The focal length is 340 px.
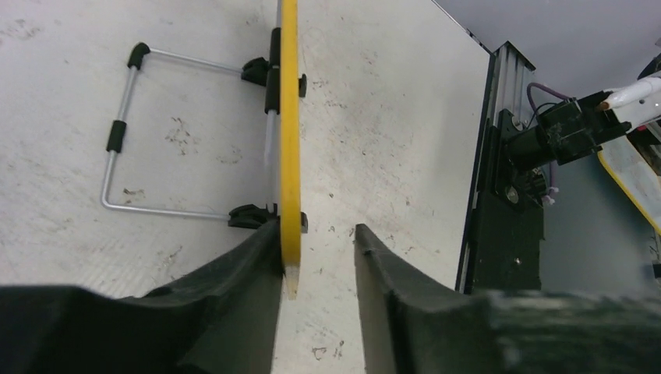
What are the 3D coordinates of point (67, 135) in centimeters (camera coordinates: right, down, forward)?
(-20.3, -4.3, 25.9)

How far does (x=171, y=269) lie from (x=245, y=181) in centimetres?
10.1

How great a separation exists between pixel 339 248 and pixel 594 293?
498mm

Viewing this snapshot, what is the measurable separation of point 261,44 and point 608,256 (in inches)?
28.09

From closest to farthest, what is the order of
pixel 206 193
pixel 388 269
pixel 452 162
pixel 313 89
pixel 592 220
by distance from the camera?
1. pixel 388 269
2. pixel 206 193
3. pixel 313 89
4. pixel 452 162
5. pixel 592 220

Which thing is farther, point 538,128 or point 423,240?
point 538,128

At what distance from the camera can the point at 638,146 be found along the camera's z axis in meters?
0.84

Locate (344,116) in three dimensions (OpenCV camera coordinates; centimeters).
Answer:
(2.0, -9.1, 41.2)

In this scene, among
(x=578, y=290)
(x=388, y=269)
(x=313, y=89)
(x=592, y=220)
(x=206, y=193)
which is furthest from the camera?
(x=592, y=220)

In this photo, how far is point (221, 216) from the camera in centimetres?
29.6

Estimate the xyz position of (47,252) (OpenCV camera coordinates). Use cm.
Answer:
(-19.4, 4.2, 23.0)

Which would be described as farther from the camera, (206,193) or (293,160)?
(206,193)

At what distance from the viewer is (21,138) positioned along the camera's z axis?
9.62 inches

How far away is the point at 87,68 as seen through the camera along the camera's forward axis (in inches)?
11.14

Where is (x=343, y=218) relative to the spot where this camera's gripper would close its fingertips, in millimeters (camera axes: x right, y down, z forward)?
(21, 12, 212)

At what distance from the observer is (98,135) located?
270mm

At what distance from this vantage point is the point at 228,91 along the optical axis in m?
0.34

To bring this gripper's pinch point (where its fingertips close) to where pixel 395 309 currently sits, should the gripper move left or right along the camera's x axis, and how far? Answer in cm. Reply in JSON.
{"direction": "right", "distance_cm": 1.7}

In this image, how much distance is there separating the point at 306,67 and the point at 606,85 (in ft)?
2.29

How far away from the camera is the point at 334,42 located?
44.9 centimetres

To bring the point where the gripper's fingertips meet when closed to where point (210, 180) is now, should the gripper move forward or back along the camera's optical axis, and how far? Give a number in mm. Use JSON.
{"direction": "forward", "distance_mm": 155}

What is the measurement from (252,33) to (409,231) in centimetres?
29.3

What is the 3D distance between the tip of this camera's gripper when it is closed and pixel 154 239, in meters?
0.18

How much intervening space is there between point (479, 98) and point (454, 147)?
0.15 meters

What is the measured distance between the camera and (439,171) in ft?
1.53

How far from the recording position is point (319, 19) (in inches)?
17.69

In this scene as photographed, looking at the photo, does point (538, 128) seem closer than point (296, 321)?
No
